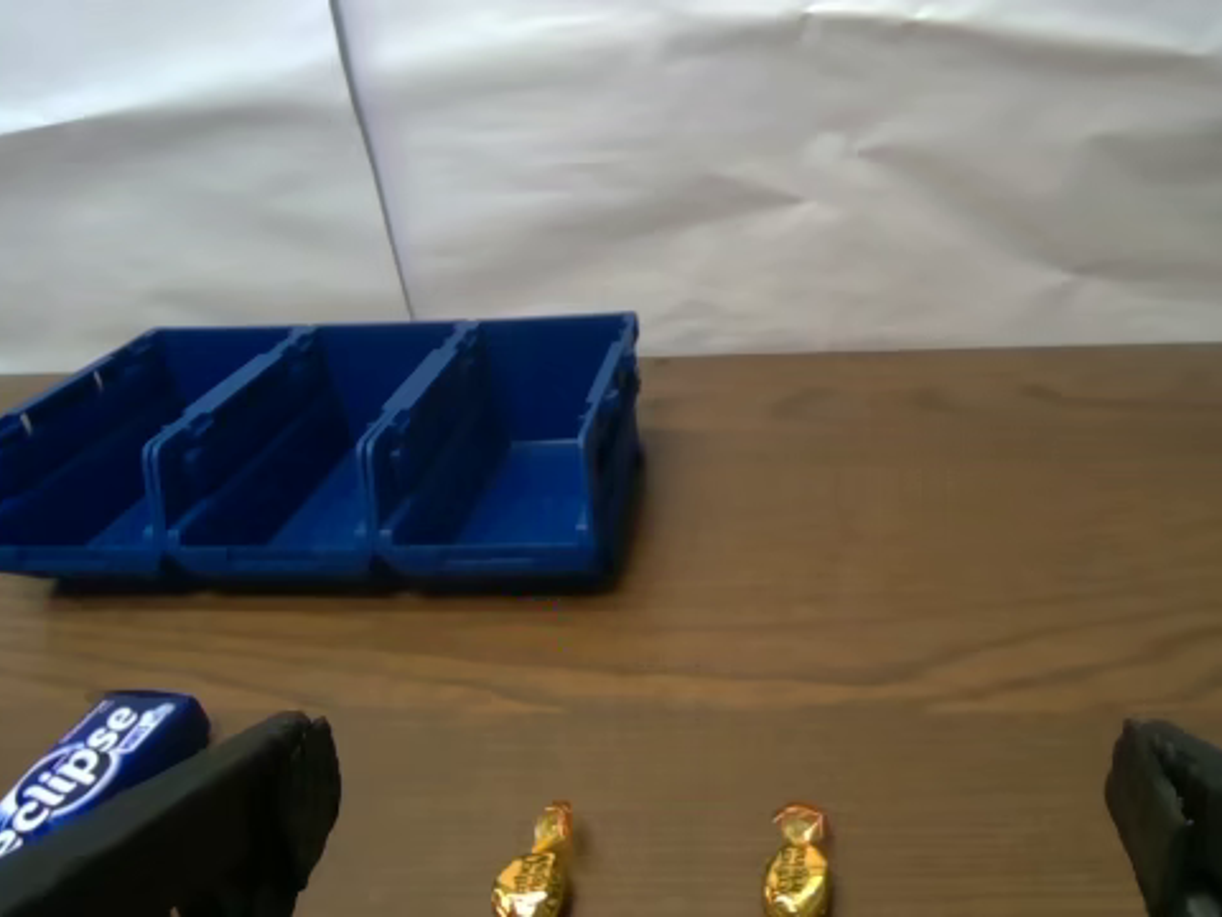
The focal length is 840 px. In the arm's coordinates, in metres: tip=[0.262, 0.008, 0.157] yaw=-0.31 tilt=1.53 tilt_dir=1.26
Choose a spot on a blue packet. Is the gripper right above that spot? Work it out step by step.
Blue packet: at (143, 729)
Where the gripper would land: below the image
Error right in the image ≈ -0.220 m
Error up in the image ≈ 0.131 m
Image right, in the arm's axes = (cos(yaw), sin(yaw)) = (cos(-0.31), sin(-0.31)) = (0.952, -0.305)
Image up, in the arm's axes = (-sin(yaw), cos(yaw)) = (0.305, 0.952)
Move = error right × image right + error up × image up = -0.220 × (0.952, -0.305) + 0.131 × (0.305, 0.952) = (-0.169, 0.192) m
Goal = tip + move = (0.262, 0.008) + (-0.169, 0.192) = (0.093, 0.200) m
Distance to move = √((-0.169)² + 0.192²) = 0.256 m
Lined up (within 0.02 m)? 0.256 ≥ 0.02, so no
